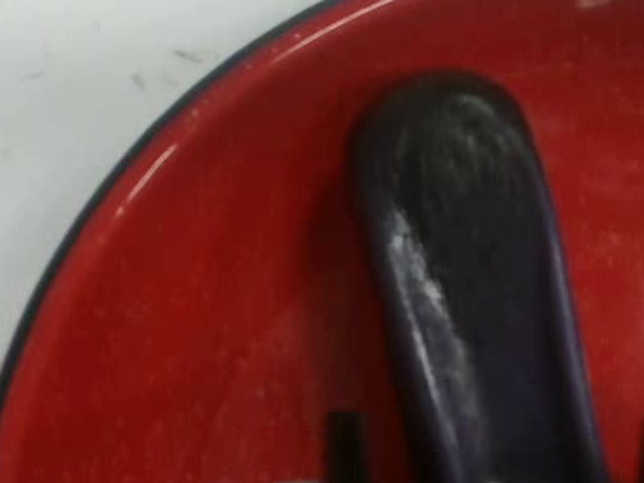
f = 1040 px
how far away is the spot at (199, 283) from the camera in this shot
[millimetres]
It's roughly 227 millimetres from the lens.

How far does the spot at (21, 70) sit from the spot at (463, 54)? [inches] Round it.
4 inches or so.

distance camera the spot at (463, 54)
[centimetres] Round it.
I'd estimate 23 centimetres.

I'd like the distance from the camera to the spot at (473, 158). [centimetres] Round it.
The depth is 21 centimetres.

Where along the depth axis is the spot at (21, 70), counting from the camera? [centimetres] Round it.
Somewhere near 26 centimetres.

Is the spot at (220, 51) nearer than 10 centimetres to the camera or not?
no

